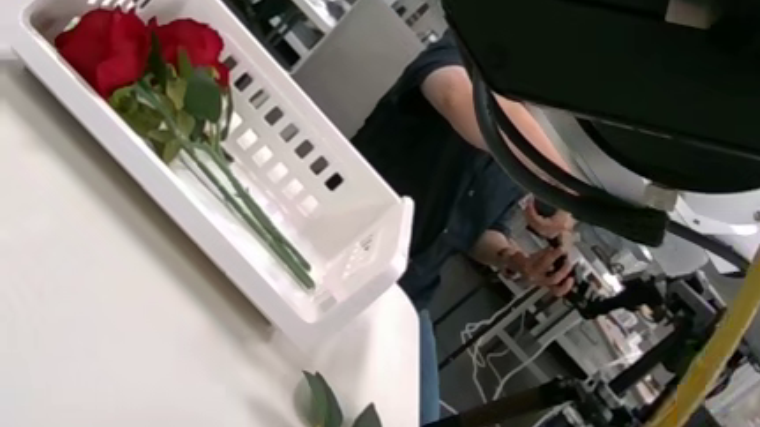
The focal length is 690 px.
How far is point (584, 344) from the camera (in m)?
4.024
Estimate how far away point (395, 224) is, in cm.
68.9
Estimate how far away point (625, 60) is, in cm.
12.7
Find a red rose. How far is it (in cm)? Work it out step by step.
Pixel: (106, 50)
Edge pixels: (82, 16), (138, 77)
Span in the image = √((138 − 82)² + (77 − 16)²) = 83 px
Actual span ≈ 6.4 cm
Distance from the camera = focal length × actual span / span in the image = 690 × 6.4 / 83 = 53.2 cm
